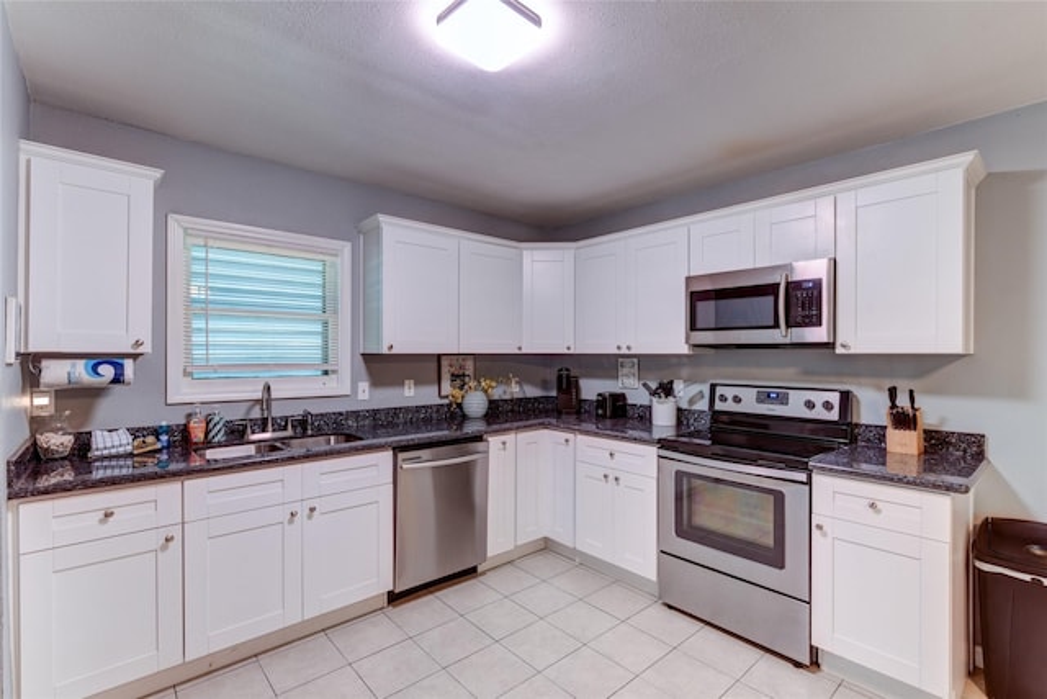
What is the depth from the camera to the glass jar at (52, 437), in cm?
216.0
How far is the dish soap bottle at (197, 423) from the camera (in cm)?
256.4
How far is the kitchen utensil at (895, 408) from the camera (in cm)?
237.9
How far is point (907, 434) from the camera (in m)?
2.330
